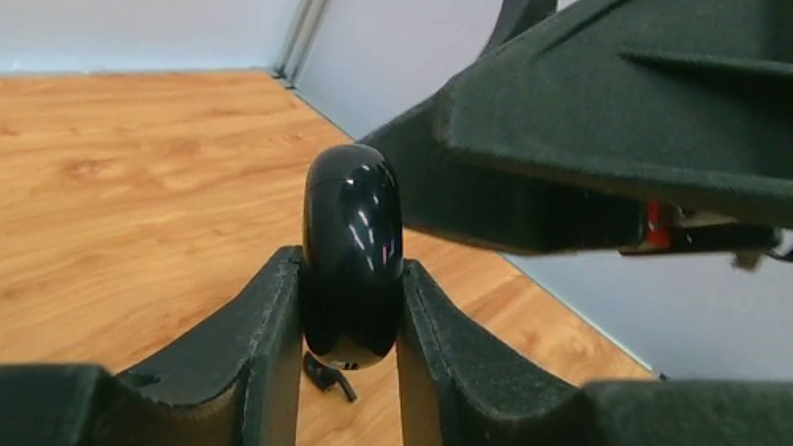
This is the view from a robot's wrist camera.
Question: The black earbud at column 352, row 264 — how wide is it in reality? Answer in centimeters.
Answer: 1.9 centimeters

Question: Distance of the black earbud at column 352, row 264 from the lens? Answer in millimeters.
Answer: 113 millimeters

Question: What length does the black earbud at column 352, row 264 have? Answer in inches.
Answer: 1.8 inches

